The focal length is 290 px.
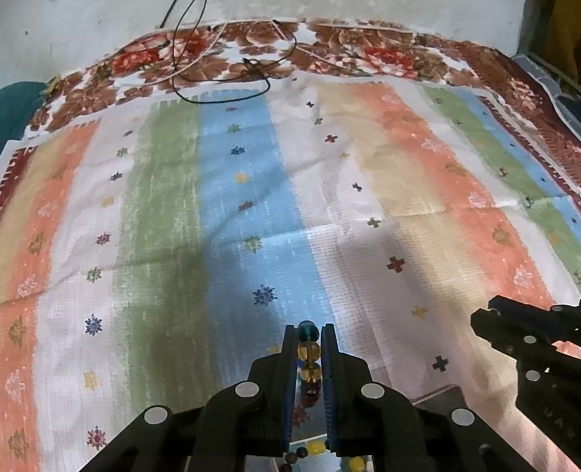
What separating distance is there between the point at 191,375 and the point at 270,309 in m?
0.096

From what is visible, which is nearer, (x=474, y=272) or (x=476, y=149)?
(x=474, y=272)

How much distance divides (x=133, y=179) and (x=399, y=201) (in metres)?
0.364

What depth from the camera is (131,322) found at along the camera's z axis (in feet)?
0.818

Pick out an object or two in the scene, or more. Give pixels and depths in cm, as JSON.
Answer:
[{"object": "shallow mirrored tray", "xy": [440, 394], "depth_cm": 21.1}]

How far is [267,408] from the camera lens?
7.1 centimetres

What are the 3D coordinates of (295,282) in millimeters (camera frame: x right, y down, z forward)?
(5, 45, 284)

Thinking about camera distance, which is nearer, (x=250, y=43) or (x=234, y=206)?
(x=234, y=206)

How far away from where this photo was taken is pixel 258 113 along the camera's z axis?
0.473 meters

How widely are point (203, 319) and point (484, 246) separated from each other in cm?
34.3

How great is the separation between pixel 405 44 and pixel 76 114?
90.7cm

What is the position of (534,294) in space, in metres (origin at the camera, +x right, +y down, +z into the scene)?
(0.317, 0.068, 0.279)

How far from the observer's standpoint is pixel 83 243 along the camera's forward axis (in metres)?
0.305

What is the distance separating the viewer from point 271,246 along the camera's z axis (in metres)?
0.308

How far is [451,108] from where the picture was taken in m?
0.561

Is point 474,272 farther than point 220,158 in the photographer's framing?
No

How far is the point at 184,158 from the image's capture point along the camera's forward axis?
399 mm

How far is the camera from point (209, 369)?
0.229m
